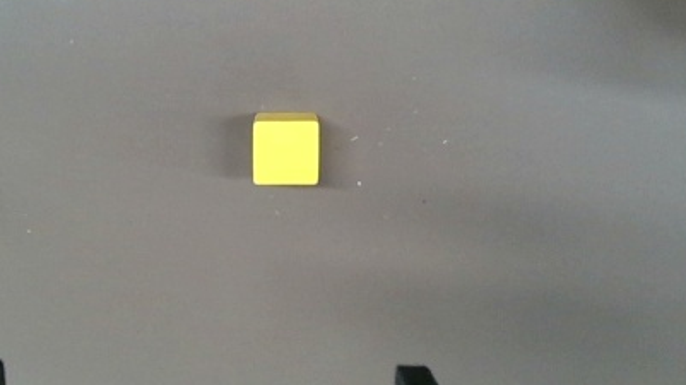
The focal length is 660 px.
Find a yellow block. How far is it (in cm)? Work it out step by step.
Location: (286, 137)
Edge pixels: (286, 113), (286, 183)
Size in pixels = 183 - 113 = 70 px
Physical size: about 5.4 cm
Distance from the camera = focal length * physical size / size in pixels = 660 * 5.4 / 70 = 50.9 cm
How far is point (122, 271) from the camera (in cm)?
58.6
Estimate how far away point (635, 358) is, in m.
0.569
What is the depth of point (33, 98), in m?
0.563
